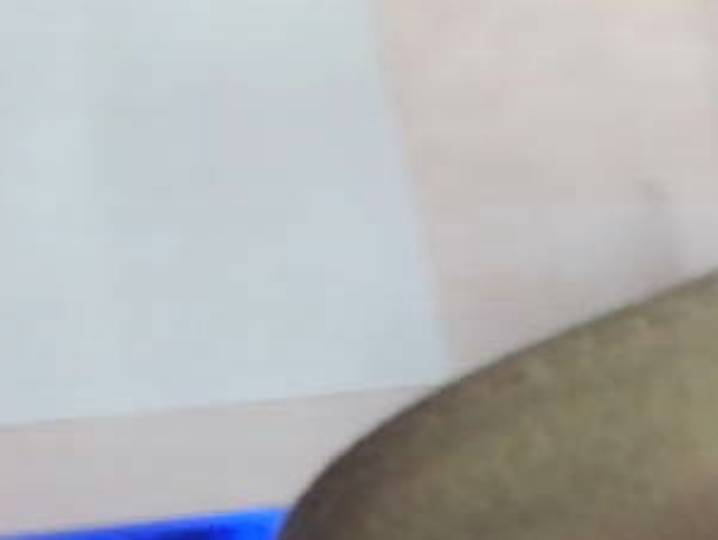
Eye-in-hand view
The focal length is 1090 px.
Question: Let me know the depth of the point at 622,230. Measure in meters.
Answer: 0.531 meters

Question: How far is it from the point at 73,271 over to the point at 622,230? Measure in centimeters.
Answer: 25.9 centimeters

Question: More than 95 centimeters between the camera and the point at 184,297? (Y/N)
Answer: N

